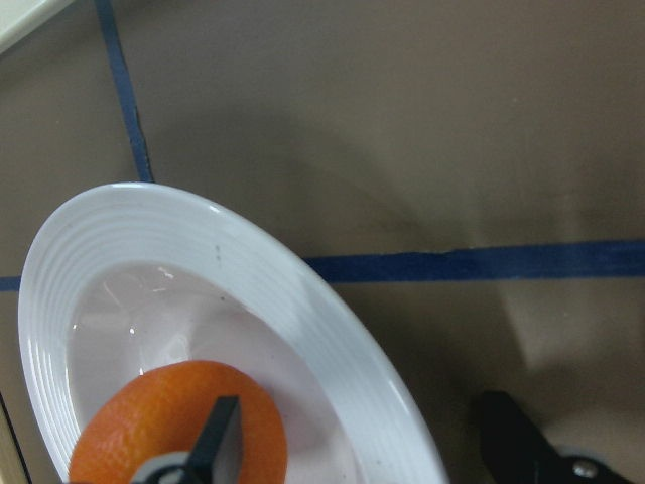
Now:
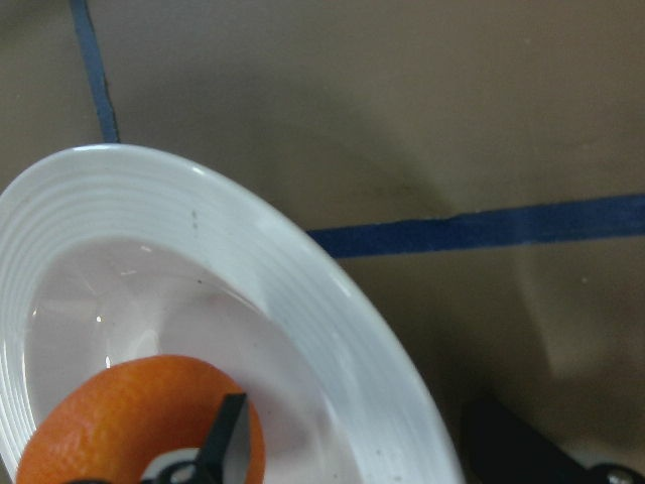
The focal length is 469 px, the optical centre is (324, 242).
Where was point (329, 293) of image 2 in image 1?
[334, 324]
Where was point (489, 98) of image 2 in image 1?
[480, 148]
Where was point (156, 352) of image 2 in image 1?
[186, 357]
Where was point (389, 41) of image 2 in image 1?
[391, 93]
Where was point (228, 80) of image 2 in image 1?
[247, 119]
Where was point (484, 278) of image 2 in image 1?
[477, 308]
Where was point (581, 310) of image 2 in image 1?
[563, 340]
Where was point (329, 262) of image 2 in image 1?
[334, 297]
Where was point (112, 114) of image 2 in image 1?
[143, 144]
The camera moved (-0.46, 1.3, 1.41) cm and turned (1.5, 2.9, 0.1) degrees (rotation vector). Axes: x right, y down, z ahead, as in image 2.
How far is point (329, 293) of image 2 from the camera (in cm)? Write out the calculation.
In image 1: (334, 324)
Lens distortion: small
Without the rotation = (334, 324) rotated by (-1.5, -2.9, -0.1) degrees = (310, 337)
Shift in y = 337 - 293 = 44 px
Pixels from centre = 337 - 242 = 95 px
Depth = (focal length × move down - pixels from centre × move ahead) / shift = (469 × 1.3 - 95 × 1.41) / 44 = (609.7 - 133.95) / 44 = 475.75 / 44 = 10.8 cm
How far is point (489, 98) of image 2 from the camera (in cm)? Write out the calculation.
In image 1: (480, 148)
Lens distortion: small
Without the rotation = (480, 148) rotated by (-1.5, -2.9, -0.1) degrees = (453, 162)
Shift in y = 162 - 98 = 64 px
Pixels from centre = 162 - 242 = -80 px
Depth = (focal length × move down - pixels from centre × move ahead) / shift = (469 × 1.3 - (-80) × 1.41) / 64 = (609.7 - (-112.8)) / 64 = 722.5 / 64 = 11.3 cm
